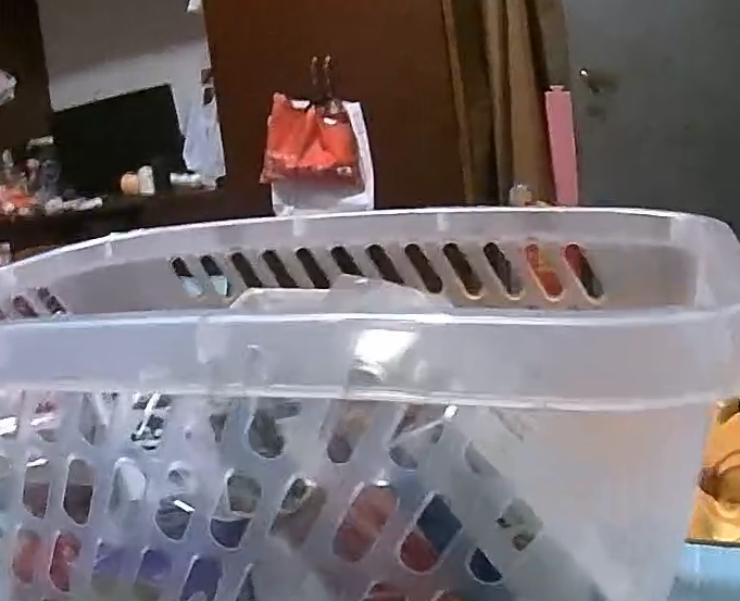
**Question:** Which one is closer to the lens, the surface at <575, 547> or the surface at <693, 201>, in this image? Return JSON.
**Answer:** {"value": "surface at <575, 547>"}

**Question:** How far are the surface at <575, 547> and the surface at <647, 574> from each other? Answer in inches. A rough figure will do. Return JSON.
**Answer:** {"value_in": 1}

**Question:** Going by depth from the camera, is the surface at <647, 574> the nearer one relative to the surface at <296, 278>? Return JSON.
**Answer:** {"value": true}

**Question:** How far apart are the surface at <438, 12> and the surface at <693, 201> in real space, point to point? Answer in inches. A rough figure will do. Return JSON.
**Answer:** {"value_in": 39}

